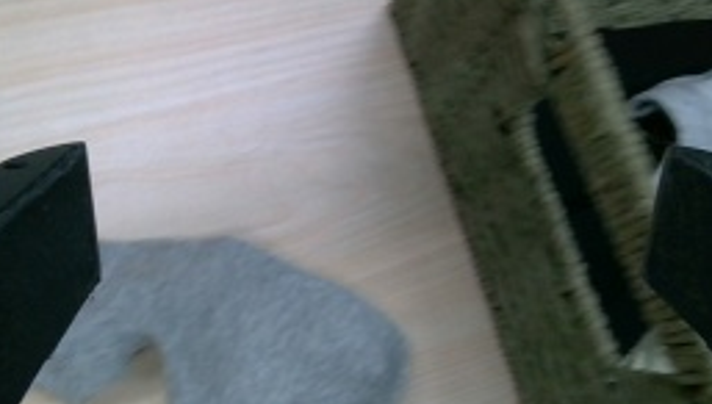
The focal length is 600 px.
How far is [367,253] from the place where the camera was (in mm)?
251

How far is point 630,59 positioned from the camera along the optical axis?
0.265m

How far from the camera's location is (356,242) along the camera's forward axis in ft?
0.824

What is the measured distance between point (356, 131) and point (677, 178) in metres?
0.181

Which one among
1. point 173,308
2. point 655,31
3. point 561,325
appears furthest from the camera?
point 655,31

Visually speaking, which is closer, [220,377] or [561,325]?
[561,325]

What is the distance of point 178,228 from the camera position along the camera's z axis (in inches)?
9.55

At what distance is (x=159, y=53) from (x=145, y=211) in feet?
0.231

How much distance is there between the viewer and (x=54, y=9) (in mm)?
256

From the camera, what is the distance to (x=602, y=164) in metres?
0.151

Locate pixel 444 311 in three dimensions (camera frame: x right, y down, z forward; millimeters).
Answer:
(36, 44, 250)

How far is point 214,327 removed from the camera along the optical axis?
229 millimetres

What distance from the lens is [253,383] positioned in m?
0.233

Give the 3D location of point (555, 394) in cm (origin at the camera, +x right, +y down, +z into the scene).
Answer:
(6.9, 6.6, 21.4)

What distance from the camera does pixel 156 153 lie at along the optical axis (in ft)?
0.813

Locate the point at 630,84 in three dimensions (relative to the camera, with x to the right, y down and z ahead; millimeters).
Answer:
(117, -51, 259)

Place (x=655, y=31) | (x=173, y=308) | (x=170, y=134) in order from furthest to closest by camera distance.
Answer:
1. (x=655, y=31)
2. (x=170, y=134)
3. (x=173, y=308)

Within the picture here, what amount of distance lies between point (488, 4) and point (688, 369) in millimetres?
114

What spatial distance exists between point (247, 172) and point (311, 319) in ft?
0.216

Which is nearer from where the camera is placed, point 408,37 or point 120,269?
point 120,269

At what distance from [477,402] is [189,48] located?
191mm

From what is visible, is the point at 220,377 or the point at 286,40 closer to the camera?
the point at 220,377

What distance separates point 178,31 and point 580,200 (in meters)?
0.183
